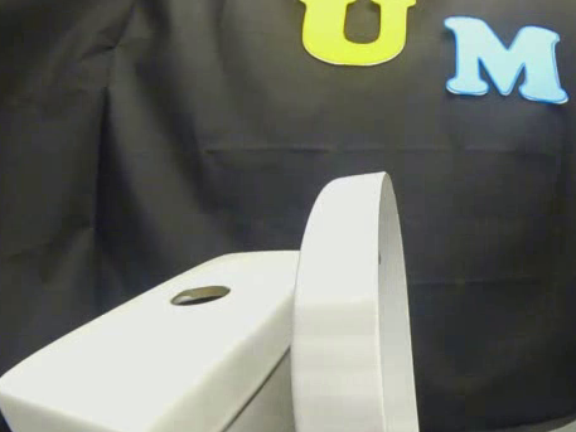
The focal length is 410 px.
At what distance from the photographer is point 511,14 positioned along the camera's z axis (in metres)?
0.990

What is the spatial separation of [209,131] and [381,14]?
604mm

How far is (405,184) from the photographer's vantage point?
100.9 cm

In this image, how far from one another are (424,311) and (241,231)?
539 millimetres

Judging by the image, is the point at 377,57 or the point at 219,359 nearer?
the point at 219,359

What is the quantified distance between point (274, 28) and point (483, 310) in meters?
1.093

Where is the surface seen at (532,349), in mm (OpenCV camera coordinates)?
(710, 443, 976)

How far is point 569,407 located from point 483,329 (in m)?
0.538

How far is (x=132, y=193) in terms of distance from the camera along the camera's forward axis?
3.316ft

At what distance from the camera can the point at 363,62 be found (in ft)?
3.370

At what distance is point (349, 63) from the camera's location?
1.029 meters

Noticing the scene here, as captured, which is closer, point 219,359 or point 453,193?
point 219,359

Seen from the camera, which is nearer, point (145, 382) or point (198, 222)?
point (145, 382)

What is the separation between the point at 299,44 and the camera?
103.4cm

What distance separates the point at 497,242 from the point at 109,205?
41.52 inches

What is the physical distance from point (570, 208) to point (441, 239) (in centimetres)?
42.5

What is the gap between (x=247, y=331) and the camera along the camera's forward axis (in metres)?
0.252

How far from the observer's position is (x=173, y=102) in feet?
3.397

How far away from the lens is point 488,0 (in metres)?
1.000

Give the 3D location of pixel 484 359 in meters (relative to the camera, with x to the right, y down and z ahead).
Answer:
(0.551, 0.468, 0.992)

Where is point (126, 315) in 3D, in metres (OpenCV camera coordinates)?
(-0.140, 0.084, 0.311)
